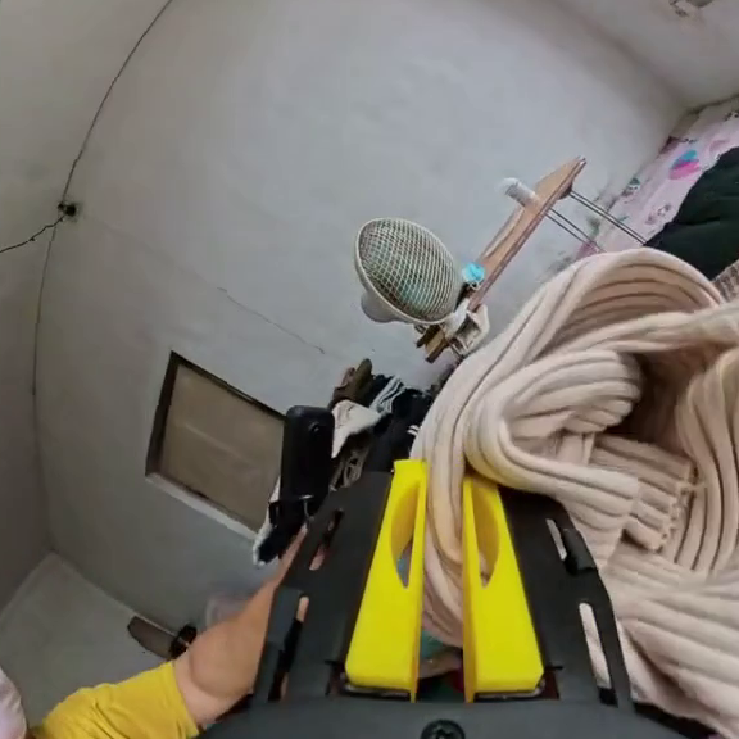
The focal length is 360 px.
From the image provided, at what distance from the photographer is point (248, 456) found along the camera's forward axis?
89.12 inches

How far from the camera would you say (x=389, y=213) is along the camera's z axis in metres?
1.61

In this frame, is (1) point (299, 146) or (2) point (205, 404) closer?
(1) point (299, 146)

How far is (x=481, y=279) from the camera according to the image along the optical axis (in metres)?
1.00

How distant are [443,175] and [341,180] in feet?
1.52

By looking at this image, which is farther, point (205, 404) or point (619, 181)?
point (205, 404)

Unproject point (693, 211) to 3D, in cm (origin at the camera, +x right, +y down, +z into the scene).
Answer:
(69.1, -41.7, 57.4)

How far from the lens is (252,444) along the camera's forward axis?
2230mm

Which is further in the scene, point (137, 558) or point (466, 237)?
point (137, 558)

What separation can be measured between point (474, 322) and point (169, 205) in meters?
1.73

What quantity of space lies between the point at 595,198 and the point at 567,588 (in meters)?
2.05

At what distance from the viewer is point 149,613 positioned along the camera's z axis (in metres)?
3.05

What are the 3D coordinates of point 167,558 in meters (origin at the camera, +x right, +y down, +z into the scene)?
(-1.854, 1.514, 2.631)

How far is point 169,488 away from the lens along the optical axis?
7.878 feet

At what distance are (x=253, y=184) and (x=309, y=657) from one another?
6.450ft

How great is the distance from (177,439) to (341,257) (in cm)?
161.4

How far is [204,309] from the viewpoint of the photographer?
1.90 m

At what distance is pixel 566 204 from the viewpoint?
5.091 feet

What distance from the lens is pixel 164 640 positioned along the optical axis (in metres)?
2.82

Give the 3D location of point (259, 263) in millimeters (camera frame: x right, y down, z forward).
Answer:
(-554, -542, 1792)

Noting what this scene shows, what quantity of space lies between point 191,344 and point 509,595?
2.19m
